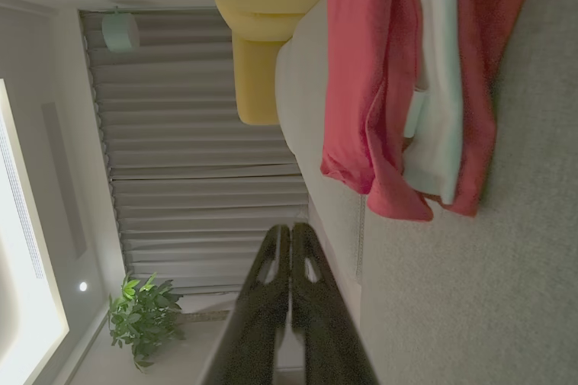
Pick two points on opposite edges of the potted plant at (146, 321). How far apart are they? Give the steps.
Real size ≈ 58.0 cm
Opposite edges: (109, 325), (176, 319)
Size in pixels = √((176 - 109)² + (325 - 319)²) = 67 px
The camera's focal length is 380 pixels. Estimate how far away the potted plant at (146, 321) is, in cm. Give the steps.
Distance = focal length × real size / size in pixels = 380 × 58.0 / 67 = 329.0 cm
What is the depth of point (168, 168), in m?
3.766
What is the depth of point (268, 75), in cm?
268.3
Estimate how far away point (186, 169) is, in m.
3.781
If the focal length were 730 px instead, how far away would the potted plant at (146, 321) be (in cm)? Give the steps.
Distance = focal length × real size / size in pixels = 730 × 58.0 / 67 = 631.9 cm
